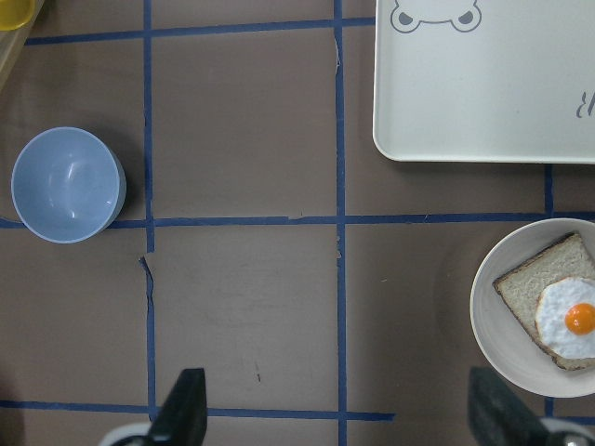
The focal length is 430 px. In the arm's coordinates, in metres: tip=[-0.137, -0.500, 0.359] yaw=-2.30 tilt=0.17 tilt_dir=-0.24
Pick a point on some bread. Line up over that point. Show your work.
Bread: pixel (567, 257)
Going straight down, the gripper lands at: (338, 283)
Offset right in the picture ~ 0.256 m
Offset up in the picture ~ 0.027 m
Picture right, in the arm's axes = (cos(yaw), sin(yaw)) = (cos(-2.30), sin(-2.30)) = (-0.666, -0.746)
Picture up, in the arm's axes = (-sin(yaw), cos(yaw)) = (0.746, -0.666)
Move = offset right * picture right + offset up * picture up = 0.256 * (-0.666, -0.746) + 0.027 * (0.746, -0.666) = (-0.150, -0.209) m
New position = tip + move = (-0.137, -0.500) + (-0.150, -0.209) = (-0.287, -0.709) m
Distance to move = sqrt((-0.150)**2 + (-0.209)**2) = 0.257 m
Lined up to begin with (within 0.02 m)? 0.257 >= 0.02, so no
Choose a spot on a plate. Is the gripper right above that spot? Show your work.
Plate: pixel (509, 348)
Going straight down, the gripper lands at: (338, 283)
Offset right in the picture ~ 0.196 m
Offset up in the picture ~ -0.078 m
Picture right, in the arm's axes = (cos(yaw), sin(yaw)) = (cos(-2.30), sin(-2.30)) = (-0.666, -0.746)
Picture up, in the arm's axes = (-sin(yaw), cos(yaw)) = (0.746, -0.666)
Move = offset right * picture right + offset up * picture up = 0.196 * (-0.666, -0.746) + (-0.078) * (0.746, -0.666) = (-0.189, -0.094) m
New position = tip + move = (-0.137, -0.500) + (-0.189, -0.094) = (-0.326, -0.594) m
Distance to move = sqrt((-0.189)**2 + (-0.094)**2) = 0.211 m
Lined up (within 0.02 m)? 0.211 >= 0.02, so no
